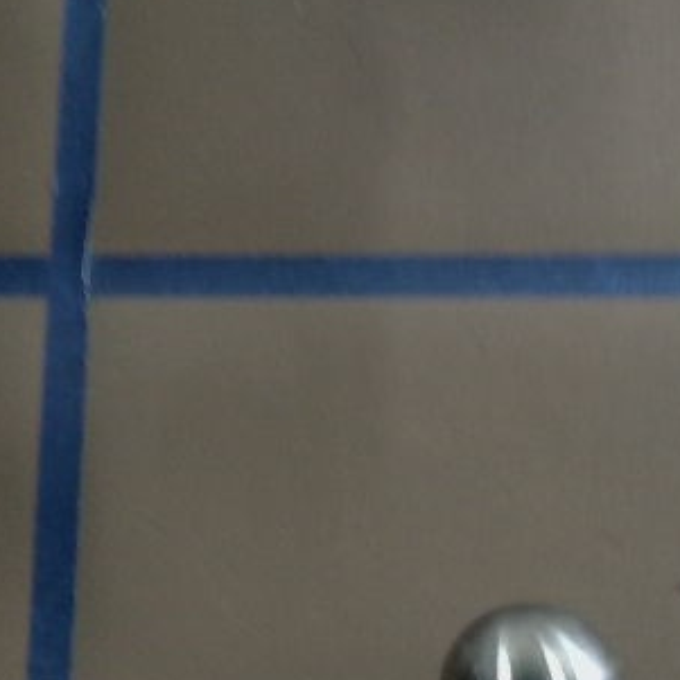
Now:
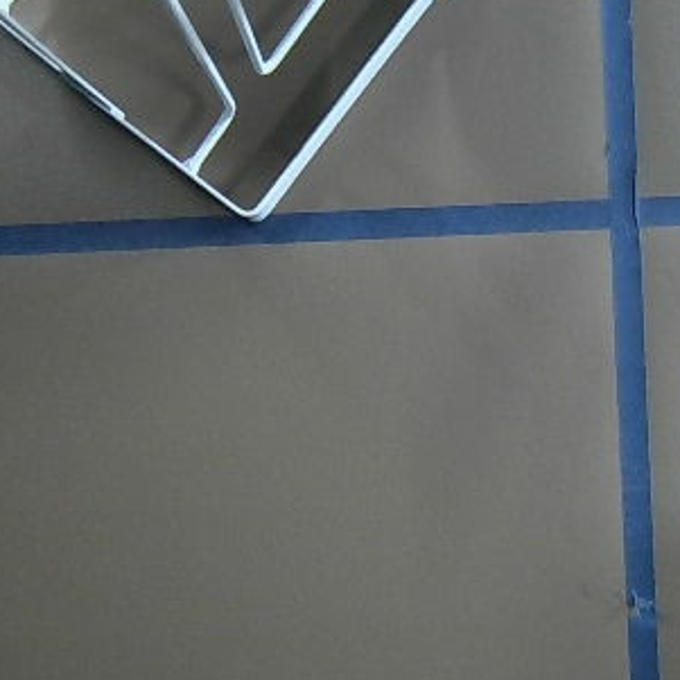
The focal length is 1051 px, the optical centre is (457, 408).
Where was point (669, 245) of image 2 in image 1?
[129, 324]
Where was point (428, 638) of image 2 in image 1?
out of view
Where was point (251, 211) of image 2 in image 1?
out of view
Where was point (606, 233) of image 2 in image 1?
[40, 305]
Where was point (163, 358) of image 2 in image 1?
out of view
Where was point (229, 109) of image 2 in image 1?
out of view
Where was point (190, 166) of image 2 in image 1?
out of view
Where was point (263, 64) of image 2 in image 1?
out of view
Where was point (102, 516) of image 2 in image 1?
out of view
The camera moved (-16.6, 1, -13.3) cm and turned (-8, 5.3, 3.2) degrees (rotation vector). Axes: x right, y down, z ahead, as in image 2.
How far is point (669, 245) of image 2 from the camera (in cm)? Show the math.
Match in image 1: (129, 324)
Lens distortion: small
Corrected for the turn = (129, 324) rotated by (8, -5.3, -3.2) degrees = (2, 191)
Parallax in x = 2 - 669 = -667 px
Pixels from centre = 2 - 457 = -455 px
Depth = (focal length × move right - pixels from centre × move ahead) / parallax = (1051 × (-16.6) - (-455) × (-13.3)) / (-667) = (-17446.6 - 6051.5) / (-667) = -23498.1 / (-667) = 35.2 cm
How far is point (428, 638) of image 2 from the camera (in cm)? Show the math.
Match in image 1: out of view, so can't triangulate
Depth by eye ≈ 35.6 cm
